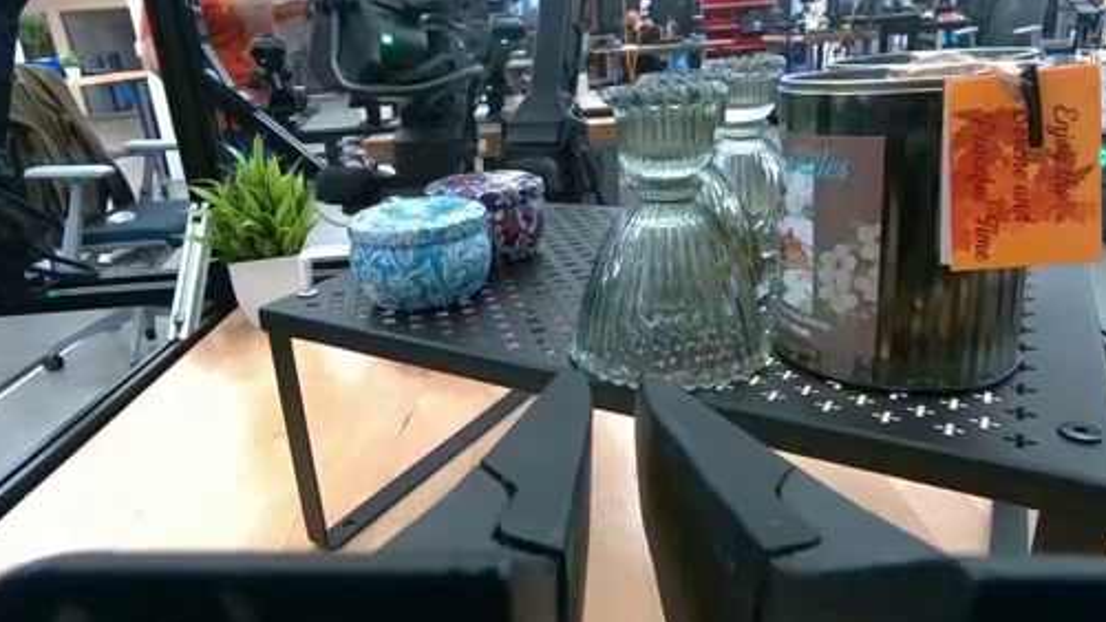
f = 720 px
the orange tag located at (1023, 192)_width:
3.7 centimeters
